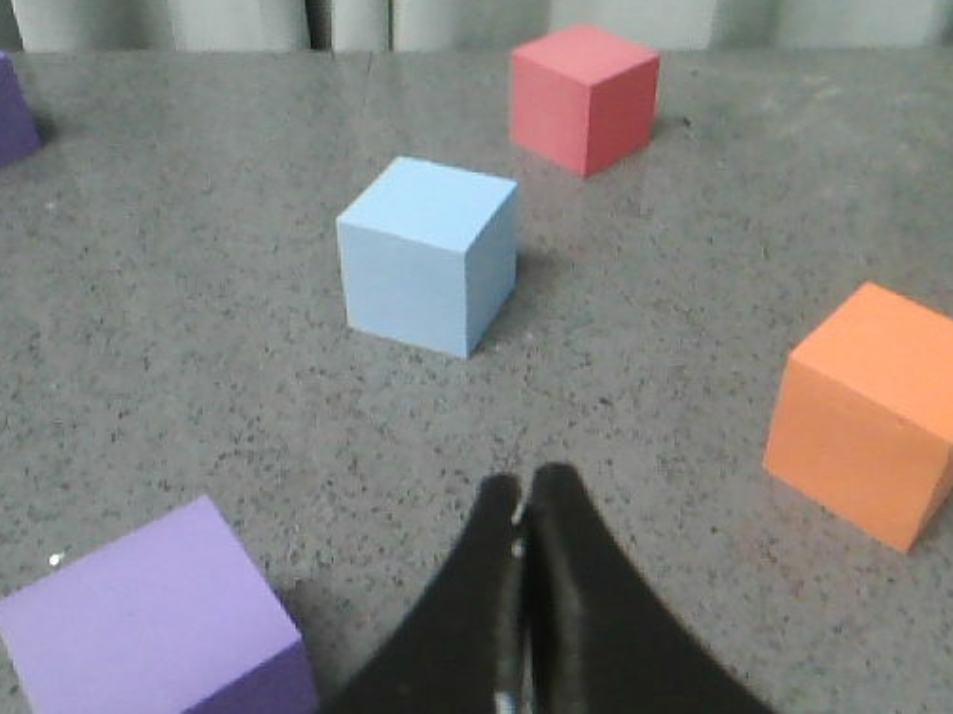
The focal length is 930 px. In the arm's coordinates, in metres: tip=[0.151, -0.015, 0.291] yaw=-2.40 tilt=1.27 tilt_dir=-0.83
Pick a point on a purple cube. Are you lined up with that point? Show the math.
Purple cube: at (156, 650)
Going straight down, the gripper lands: below the picture
Gap right in the picture: about -0.102 m
Gap up in the picture: about 0.061 m
Picture right, in the arm's axes = (cos(yaw), sin(yaw)) = (cos(-2.40), sin(-2.40)) = (-0.737, -0.675)
Picture up, in the arm's axes = (-sin(yaw), cos(yaw)) = (0.675, -0.737)
Move = gap right * picture right + gap up * picture up = -0.102 * (-0.737, -0.675) + 0.061 * (0.675, -0.737) = (0.116, 0.024) m
Target = tip + move = (0.151, -0.015) + (0.116, 0.024) = (0.267, 0.009) m
Length of the move = sqrt(0.116^2 + 0.024^2) = 0.118 m
Lined up (within 0.02 m)? 0.118 >= 0.02, so no
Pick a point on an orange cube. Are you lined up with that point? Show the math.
Orange cube: at (893, 389)
Going straight down, the gripper lands: below the picture
Gap right in the picture: about 0.117 m
Gap up in the picture: about 0.157 m
Picture right, in the arm's axes = (cos(yaw), sin(yaw)) = (cos(-2.40), sin(-2.40)) = (-0.737, -0.675)
Picture up, in the arm's axes = (-sin(yaw), cos(yaw)) = (0.675, -0.737)
Move = gap right * picture right + gap up * picture up = 0.117 * (-0.737, -0.675) + 0.157 * (0.675, -0.737) = (0.020, -0.195) m
Target = tip + move = (0.151, -0.015) + (0.020, -0.195) = (0.171, -0.210) m
Length of the move = sqrt(0.020^2 + (-0.195)^2) = 0.196 m
Lined up (within 0.02 m)? 0.196 >= 0.02, so no
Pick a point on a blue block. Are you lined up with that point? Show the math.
Blue block: at (429, 232)
Going straight down, the gripper lands: below the picture
Gap right in the picture: about -0.048 m
Gap up in the picture: about 0.248 m
Picture right, in the arm's axes = (cos(yaw), sin(yaw)) = (cos(-2.40), sin(-2.40)) = (-0.737, -0.675)
Picture up, in the arm's axes = (-sin(yaw), cos(yaw)) = (0.675, -0.737)
Move = gap right * picture right + gap up * picture up = -0.048 * (-0.737, -0.675) + 0.248 * (0.675, -0.737) = (0.203, -0.150) m
Target = tip + move = (0.151, -0.015) + (0.203, -0.150) = (0.354, -0.165) m
Length of the move = sqrt(0.203^2 + (-0.150)^2) = 0.252 m
Lined up (within 0.02 m)? 0.252 >= 0.02, so no
